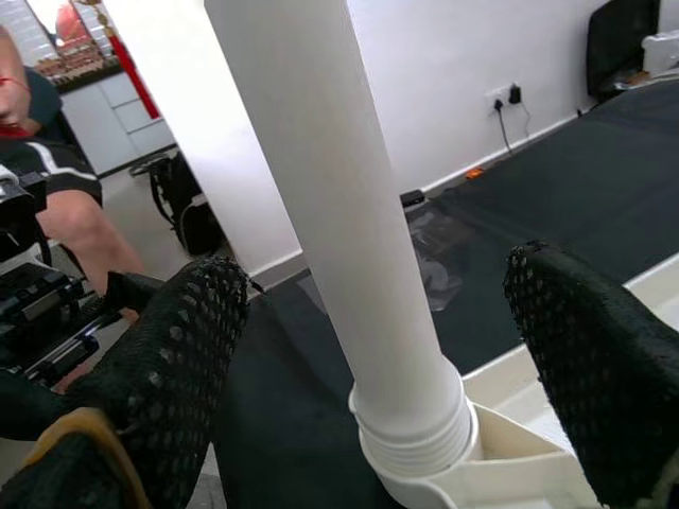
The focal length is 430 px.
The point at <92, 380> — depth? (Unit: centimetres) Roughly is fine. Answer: 6 centimetres
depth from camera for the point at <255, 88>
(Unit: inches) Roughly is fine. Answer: 5 inches
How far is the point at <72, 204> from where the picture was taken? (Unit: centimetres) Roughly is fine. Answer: 88 centimetres
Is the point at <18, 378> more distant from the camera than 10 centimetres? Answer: yes
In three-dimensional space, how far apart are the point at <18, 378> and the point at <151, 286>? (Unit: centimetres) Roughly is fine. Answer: 7 centimetres
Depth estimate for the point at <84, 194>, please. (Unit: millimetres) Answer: 907 millimetres
